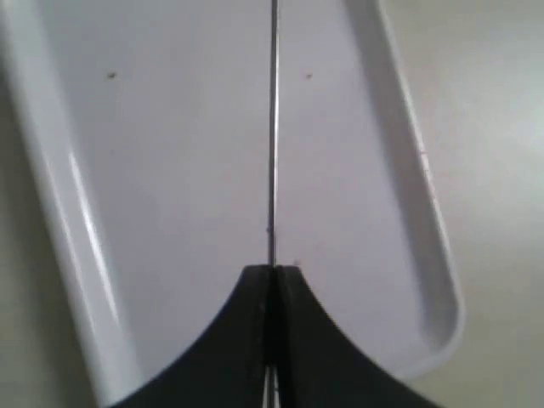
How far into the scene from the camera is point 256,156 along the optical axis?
0.690ft

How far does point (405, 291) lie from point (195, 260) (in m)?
0.12

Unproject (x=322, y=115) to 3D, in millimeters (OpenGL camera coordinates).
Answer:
(28, 38, -226)

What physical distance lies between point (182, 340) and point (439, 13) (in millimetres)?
241

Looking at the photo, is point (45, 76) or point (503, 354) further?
point (503, 354)

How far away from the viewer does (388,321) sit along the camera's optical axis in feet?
0.76

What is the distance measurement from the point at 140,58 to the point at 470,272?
0.22 meters

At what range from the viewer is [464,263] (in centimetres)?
25.4

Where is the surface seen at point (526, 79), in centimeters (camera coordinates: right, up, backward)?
(17.4, 7.2, -28.7)

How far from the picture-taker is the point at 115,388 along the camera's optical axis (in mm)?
175

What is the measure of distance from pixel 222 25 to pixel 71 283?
13.8 cm

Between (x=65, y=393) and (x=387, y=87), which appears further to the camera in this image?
(x=387, y=87)

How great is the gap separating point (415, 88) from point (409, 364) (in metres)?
0.16

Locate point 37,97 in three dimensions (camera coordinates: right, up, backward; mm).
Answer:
(-96, 36, -175)

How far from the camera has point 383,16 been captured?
23.8 centimetres

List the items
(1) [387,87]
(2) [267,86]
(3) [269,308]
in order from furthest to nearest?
(1) [387,87] > (2) [267,86] > (3) [269,308]

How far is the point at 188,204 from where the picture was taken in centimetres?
19.6

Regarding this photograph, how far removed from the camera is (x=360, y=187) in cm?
23.1

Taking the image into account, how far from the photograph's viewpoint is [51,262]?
175 millimetres

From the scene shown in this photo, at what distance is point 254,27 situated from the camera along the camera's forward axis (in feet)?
0.71

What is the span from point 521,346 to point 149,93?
0.27 meters

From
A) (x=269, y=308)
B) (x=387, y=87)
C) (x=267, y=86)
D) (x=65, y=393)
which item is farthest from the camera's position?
(x=387, y=87)

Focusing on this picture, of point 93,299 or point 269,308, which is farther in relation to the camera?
point 93,299
